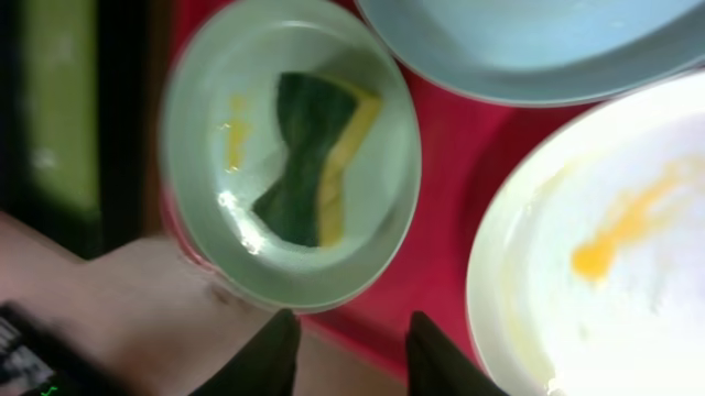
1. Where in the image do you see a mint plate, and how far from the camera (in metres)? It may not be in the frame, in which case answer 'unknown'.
(198, 220), 0.259 m
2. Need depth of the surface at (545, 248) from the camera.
0.170 m from the camera.
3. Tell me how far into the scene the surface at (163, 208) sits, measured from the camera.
Maybe 0.302 m.
